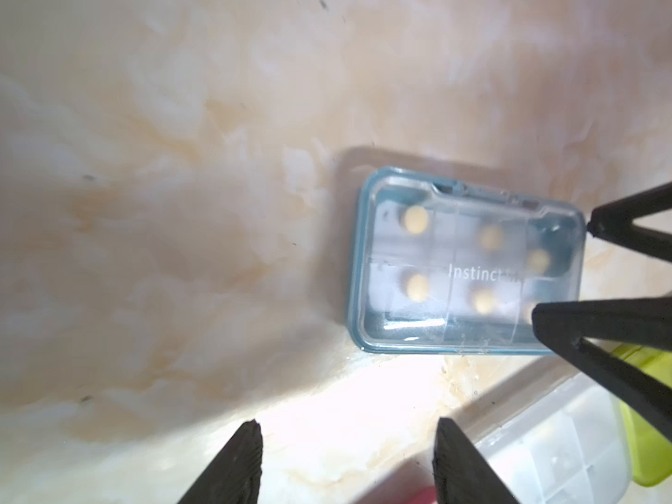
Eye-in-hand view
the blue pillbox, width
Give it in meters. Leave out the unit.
0.069
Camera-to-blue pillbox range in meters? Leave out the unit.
0.143
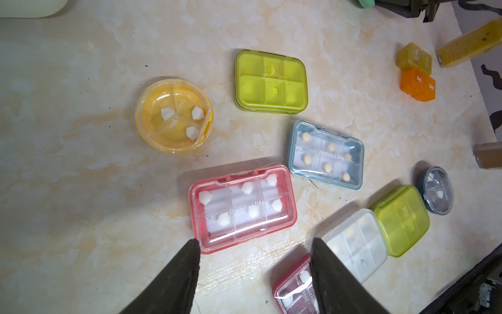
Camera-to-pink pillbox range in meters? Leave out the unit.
0.187
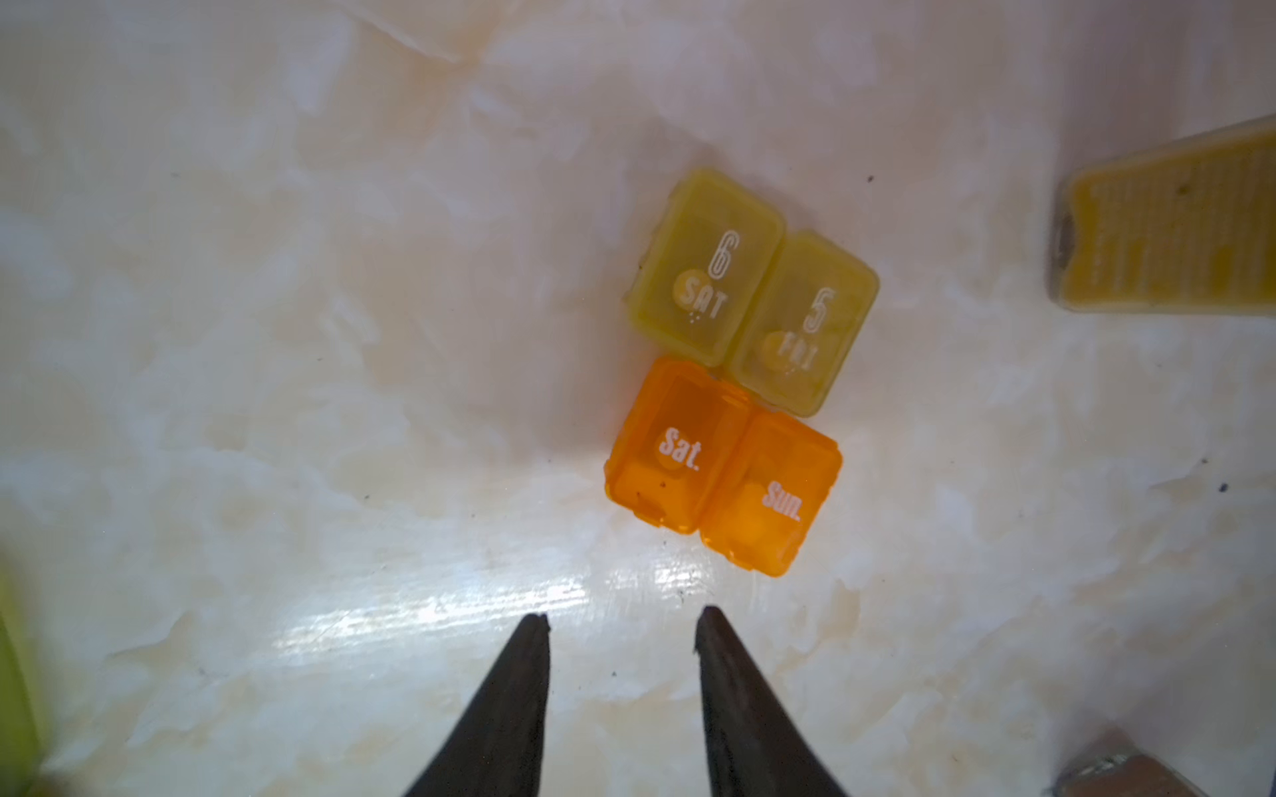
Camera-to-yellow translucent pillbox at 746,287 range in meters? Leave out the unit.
0.120
